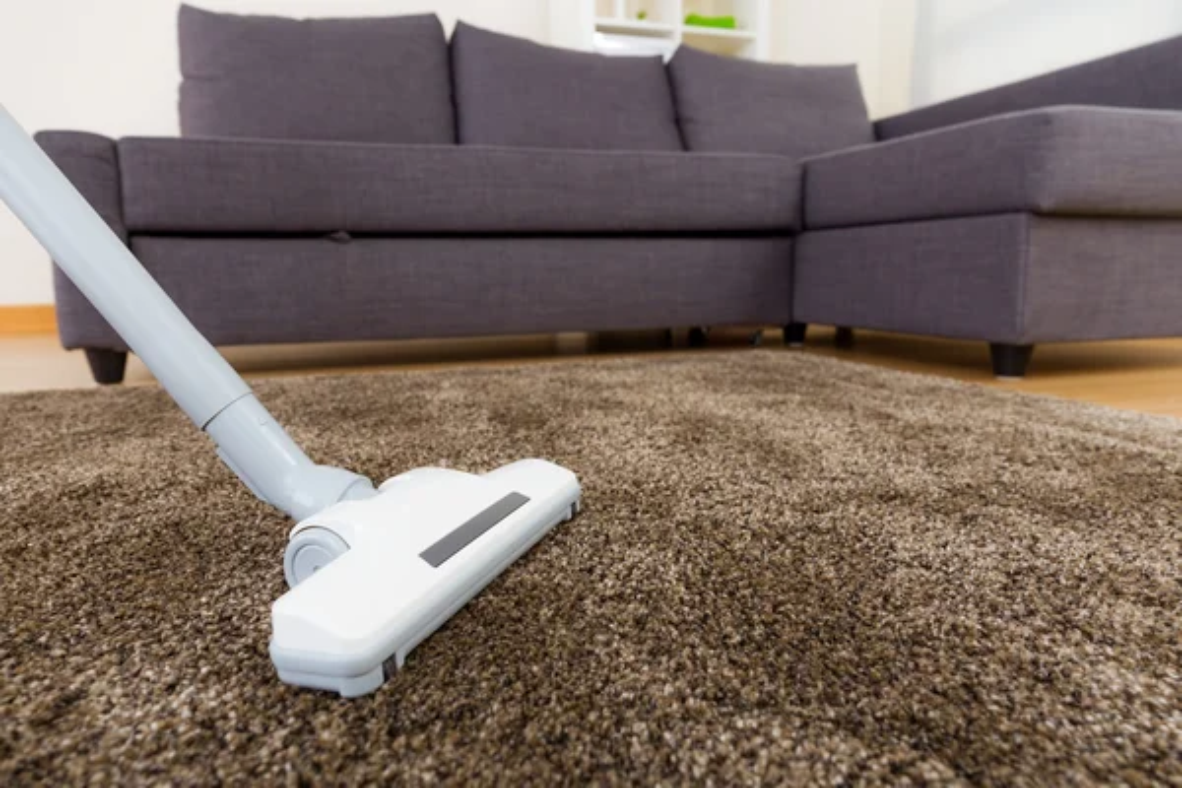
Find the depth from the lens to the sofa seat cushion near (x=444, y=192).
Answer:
Around 5.6 ft.
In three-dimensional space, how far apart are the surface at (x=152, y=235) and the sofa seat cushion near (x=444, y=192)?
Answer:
Around 1.8 ft.
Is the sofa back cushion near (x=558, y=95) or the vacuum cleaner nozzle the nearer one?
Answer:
The vacuum cleaner nozzle.
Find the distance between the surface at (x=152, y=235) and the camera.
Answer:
Around 5.2 ft.
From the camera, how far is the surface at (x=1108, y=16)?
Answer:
Around 7.9 ft.
